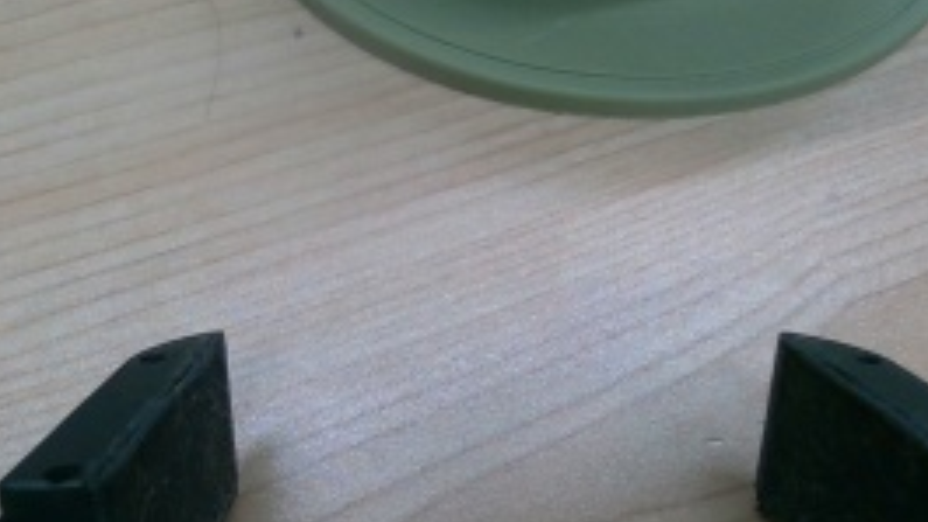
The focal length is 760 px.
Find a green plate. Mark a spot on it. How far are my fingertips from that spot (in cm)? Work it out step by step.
Where the fingertips would meet: at (489, 390), depth ≈ 11.4 cm
Green plate: at (551, 22), depth ≈ 14.4 cm
Forward = object depth - fingertip depth = 14.4 - 11.4 = 3.0 cm
Right of the fingertips ≈ 1.5 cm
Down from the fingertips ≈ -6.8 cm
Total distance = √(forward² + right² + down²) = √(3.0² + 1.5² + (-6.8)²) = 7.6 cm
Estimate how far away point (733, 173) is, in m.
0.132
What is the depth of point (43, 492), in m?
0.061
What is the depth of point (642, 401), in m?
0.111
